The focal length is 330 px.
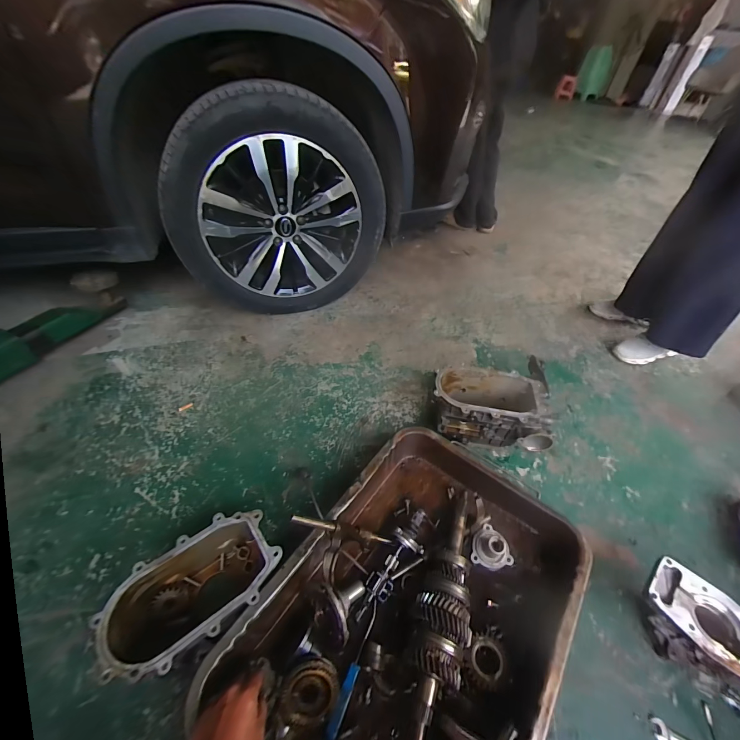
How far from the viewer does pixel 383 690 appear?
54.1 cm

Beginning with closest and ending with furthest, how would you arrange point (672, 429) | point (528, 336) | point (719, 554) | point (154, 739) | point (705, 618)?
point (154, 739), point (705, 618), point (719, 554), point (672, 429), point (528, 336)

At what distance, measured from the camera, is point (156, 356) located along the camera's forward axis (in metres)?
1.025

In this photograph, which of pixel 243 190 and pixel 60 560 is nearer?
pixel 60 560

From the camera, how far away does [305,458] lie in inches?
32.73

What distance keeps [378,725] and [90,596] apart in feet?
1.776

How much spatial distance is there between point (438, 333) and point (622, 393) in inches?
23.86

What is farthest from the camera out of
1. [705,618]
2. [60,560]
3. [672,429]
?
[672,429]

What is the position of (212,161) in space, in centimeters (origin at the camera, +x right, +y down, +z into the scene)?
(-39.7, -52.7, 82.8)

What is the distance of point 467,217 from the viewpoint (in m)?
1.733

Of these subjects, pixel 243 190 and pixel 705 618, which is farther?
pixel 243 190

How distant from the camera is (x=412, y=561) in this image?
0.665m

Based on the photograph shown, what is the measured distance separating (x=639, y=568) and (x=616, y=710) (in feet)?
0.828

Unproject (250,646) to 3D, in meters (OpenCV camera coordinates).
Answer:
(-0.197, 0.457, 0.543)

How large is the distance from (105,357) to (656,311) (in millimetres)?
1742

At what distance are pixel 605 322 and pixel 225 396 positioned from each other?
1.330 meters

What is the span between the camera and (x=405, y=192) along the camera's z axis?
1.025m

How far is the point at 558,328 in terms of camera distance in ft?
3.977

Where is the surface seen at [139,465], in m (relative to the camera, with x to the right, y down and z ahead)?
(-0.542, 0.225, 0.770)

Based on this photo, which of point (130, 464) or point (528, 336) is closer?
point (130, 464)

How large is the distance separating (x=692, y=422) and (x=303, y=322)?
4.173 feet

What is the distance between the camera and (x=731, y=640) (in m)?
0.538

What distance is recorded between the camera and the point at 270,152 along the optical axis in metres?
0.853
